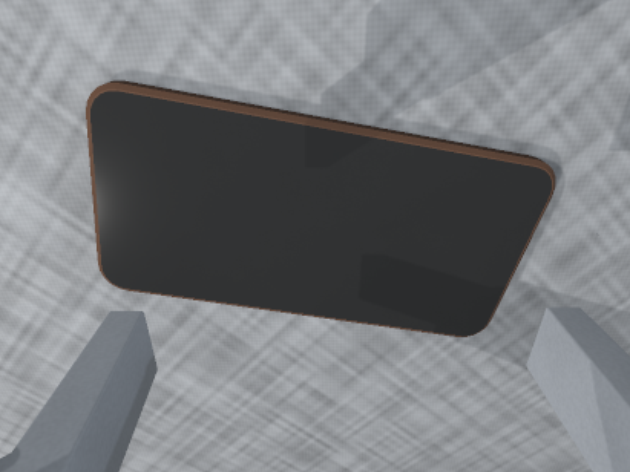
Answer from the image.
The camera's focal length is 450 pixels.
Operator: How far does the arm still need to advance before the fingertips are even with the phone? Use a full sentence.
Robot: Counting only the direction the gripper points, the phone is ahead of the jaw tips by 2.6 inches.
Operator: By how much, and which way, is the phone off to the side of the gripper? Use a full sentence.
Robot: Centering the tool tip on the phone calls for a sideways translation of 0.3 inches to the left.
Operator: How much distance separates the camera from the spot at <474, 247>? Use a full sentence.
Robot: The depth of the spot at <474, 247> is 6.4 inches.
Operator: Verify: TCP axis passes within 0.95 inches of the spot at <474, 247>. Yes or no?
Robot: no
Operator: If the gripper were to line up with the spot at <345, 367>, would it shift left or right? Use a full sentence.
Robot: With respect to the fingers, the spot at <345, 367> is located on the right.
